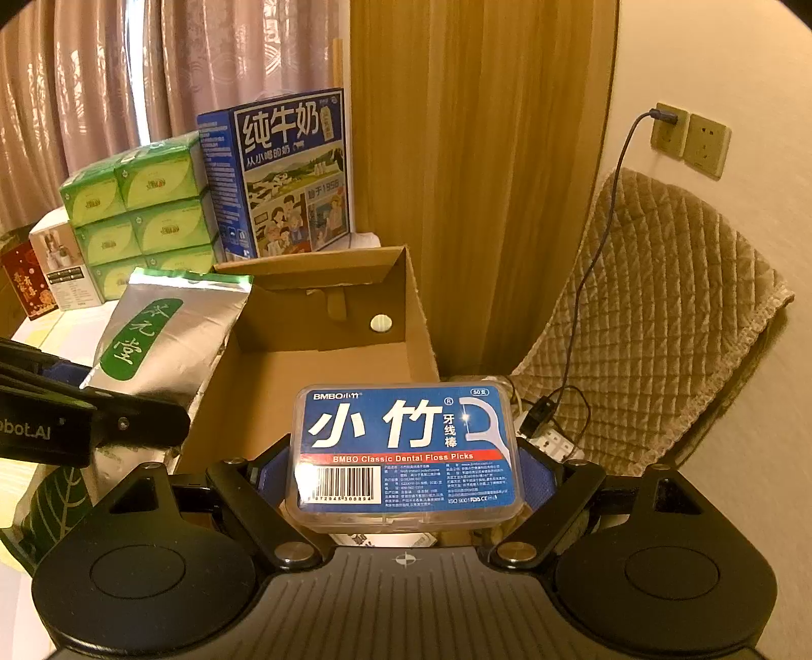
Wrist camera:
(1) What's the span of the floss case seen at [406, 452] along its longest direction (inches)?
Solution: At its longest, the floss case seen at [406, 452] measures roughly 3 in.
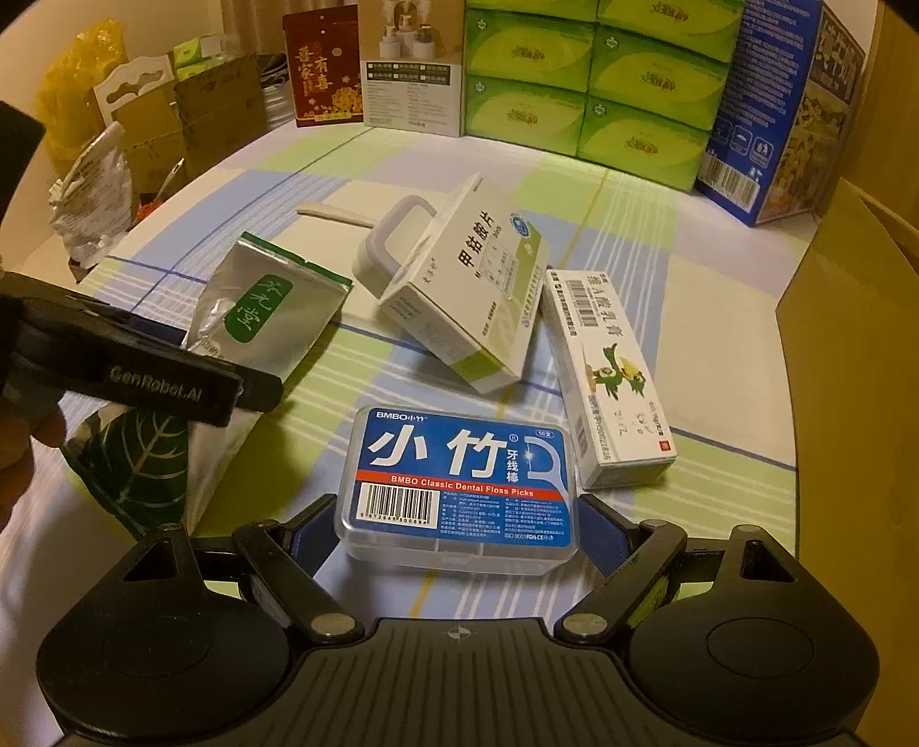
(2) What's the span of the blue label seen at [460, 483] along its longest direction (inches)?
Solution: At its longest, the blue label seen at [460, 483] measures roughly 3 in.
